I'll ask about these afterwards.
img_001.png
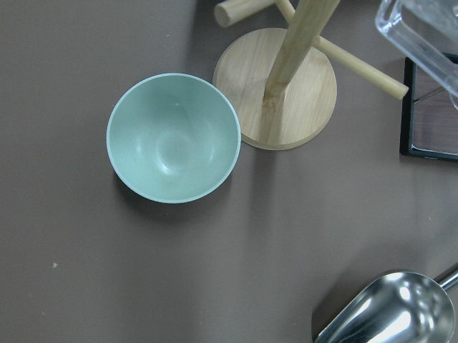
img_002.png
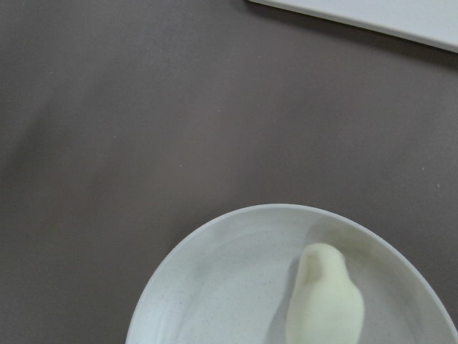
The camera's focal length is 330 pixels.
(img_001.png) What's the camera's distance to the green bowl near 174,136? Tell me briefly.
The depth is 0.386 m.
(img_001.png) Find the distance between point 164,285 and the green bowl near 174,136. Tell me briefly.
Straight line: 0.171 m.
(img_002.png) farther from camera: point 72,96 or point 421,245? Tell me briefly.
It would be point 72,96.
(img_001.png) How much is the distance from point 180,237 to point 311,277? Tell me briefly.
Somewhere around 0.159 m.
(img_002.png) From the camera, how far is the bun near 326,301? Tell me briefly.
Close to 0.220 m.
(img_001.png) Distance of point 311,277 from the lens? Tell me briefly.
Roughly 0.383 m.
